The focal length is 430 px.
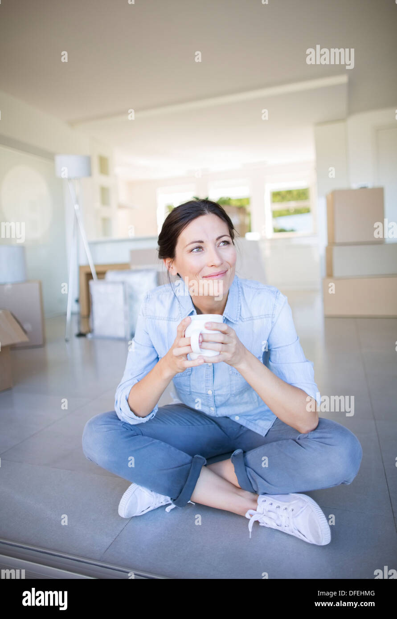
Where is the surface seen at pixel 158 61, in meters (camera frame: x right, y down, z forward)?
(-0.39, -2.41, 4.22)

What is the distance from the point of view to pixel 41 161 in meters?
5.38

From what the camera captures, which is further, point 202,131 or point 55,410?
point 202,131

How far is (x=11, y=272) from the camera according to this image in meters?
3.59

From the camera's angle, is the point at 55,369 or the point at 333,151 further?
the point at 333,151

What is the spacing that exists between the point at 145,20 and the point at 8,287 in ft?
7.98

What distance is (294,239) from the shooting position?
747 cm

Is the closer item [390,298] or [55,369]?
[55,369]

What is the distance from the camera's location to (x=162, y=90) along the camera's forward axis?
492 cm

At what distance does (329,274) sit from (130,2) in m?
2.97

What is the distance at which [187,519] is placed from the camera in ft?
3.60

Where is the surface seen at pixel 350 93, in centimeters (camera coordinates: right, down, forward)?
(191, -272, 545)

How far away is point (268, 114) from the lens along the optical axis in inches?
227

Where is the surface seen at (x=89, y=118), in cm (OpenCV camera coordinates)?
(-140, -246, 559)

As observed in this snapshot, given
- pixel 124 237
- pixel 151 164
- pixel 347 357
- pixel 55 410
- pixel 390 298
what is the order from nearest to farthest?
pixel 55 410
pixel 347 357
pixel 390 298
pixel 124 237
pixel 151 164

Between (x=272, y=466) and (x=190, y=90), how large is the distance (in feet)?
16.1

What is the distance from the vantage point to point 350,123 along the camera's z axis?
6.22 m

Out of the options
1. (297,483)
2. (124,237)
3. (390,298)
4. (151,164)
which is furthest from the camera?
(151,164)

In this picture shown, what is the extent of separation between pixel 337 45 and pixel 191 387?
4.31m

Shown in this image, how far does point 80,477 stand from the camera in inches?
53.2

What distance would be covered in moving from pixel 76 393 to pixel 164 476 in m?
1.29

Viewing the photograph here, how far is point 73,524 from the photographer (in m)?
1.10

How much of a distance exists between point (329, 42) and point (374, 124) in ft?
7.91
